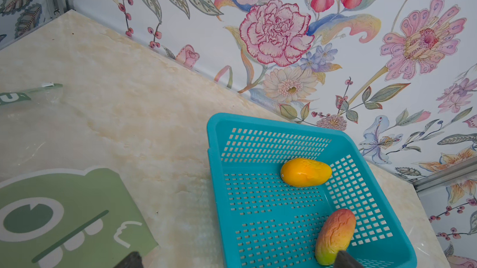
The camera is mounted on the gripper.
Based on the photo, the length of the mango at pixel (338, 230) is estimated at 11.5 cm.
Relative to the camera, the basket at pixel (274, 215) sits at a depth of 36.9 cm.
